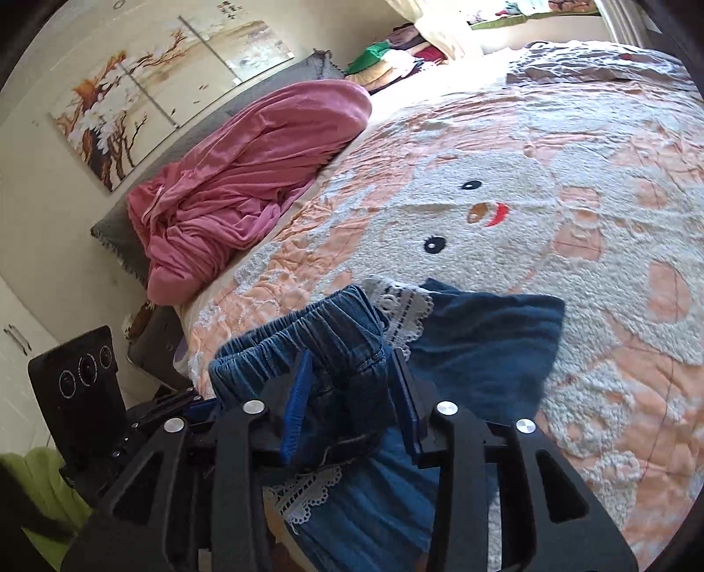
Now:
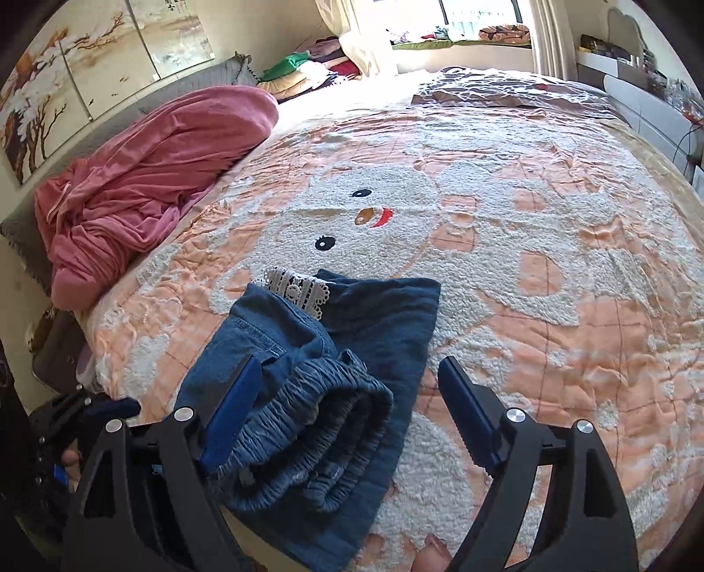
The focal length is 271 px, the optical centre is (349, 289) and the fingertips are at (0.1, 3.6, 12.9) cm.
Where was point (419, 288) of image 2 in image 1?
[539, 308]
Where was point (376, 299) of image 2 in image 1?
[486, 318]
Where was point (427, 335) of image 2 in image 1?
[545, 369]
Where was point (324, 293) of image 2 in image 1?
[426, 305]
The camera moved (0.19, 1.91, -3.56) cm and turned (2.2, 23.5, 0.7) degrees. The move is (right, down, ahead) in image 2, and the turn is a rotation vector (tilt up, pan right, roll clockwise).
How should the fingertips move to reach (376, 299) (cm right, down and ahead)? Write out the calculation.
Same point in image 1: (486, 318)
Lens distortion: too large to triangulate
Depth by eye ~ 20.7 cm
Right of the camera = (x - centre x) * depth / focal length = (376 - 349) * 20.7 / 271 = 2.1 cm
Down from the camera = (y - centre y) * depth / focal length = (299 - 289) * 20.7 / 271 = 0.8 cm
Offset = (right, down, depth) - fingertips = (2.1, 0.8, 20.7) - (0.1, 3.6, 12.9) = (2.0, -2.8, 7.8) cm
Between the fingers? no
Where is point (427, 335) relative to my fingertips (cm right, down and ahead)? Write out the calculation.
Same point in image 1: (545, 369)
Lens distortion: too large to triangulate
Depth by eye ~ 18.4 cm
Right of the camera ~ 5.5 cm
Down from the camera ~ 3.2 cm
Offset = (right, down, depth) - fingertips = (5.5, 3.2, 18.4) - (0.1, 3.6, 12.9) = (5.4, -0.4, 5.5) cm
Between the fingers? no
